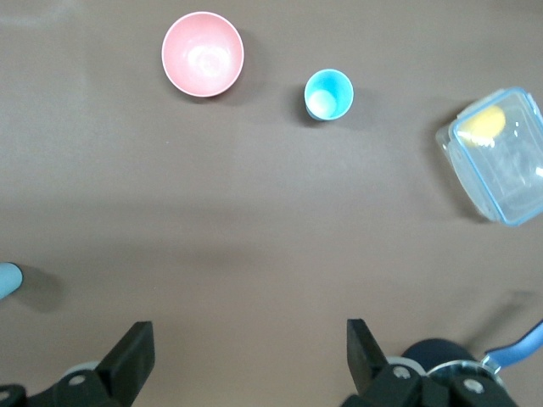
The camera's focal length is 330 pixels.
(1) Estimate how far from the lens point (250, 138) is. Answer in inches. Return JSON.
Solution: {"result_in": 23.3}
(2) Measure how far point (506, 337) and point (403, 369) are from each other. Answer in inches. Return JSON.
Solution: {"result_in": 27.0}
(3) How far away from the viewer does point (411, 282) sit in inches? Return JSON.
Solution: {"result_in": 24.2}
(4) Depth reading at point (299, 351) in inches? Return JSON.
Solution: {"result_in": 24.9}
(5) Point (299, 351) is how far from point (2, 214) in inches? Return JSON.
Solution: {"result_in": 24.4}
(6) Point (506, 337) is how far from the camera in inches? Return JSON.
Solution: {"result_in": 24.5}
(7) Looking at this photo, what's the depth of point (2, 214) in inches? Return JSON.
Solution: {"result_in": 24.1}
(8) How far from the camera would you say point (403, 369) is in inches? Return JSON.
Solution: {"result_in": 4.1}
